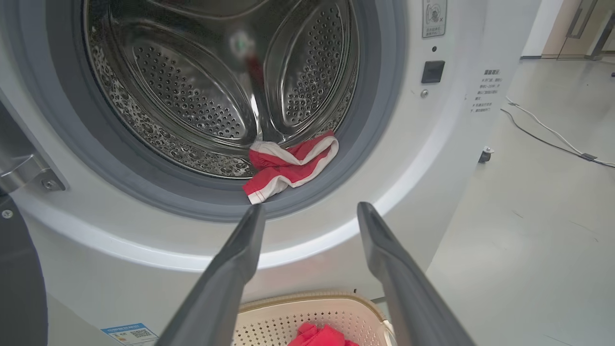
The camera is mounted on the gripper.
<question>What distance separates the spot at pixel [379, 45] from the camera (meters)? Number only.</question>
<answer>0.215</answer>
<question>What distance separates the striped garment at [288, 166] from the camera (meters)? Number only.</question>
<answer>0.288</answer>
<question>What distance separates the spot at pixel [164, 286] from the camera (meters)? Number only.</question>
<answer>0.326</answer>
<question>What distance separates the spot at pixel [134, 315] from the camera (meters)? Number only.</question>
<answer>0.353</answer>
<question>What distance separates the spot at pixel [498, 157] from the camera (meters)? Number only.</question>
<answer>0.994</answer>
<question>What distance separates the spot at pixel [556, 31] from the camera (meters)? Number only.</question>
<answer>2.271</answer>
